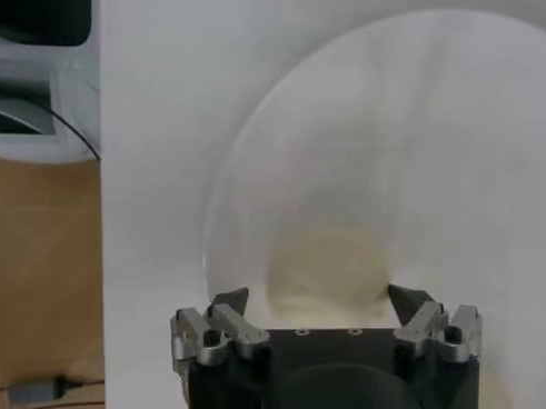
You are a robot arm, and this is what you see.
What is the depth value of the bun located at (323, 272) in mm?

242 millimetres

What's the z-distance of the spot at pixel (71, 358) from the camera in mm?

1023 millimetres

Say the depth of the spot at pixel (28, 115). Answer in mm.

765 millimetres

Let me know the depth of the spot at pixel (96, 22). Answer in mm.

726 millimetres

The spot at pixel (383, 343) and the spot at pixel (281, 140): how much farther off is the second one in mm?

81 millimetres

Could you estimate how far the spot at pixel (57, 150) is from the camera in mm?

790 millimetres

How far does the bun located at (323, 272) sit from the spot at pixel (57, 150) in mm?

742 millimetres

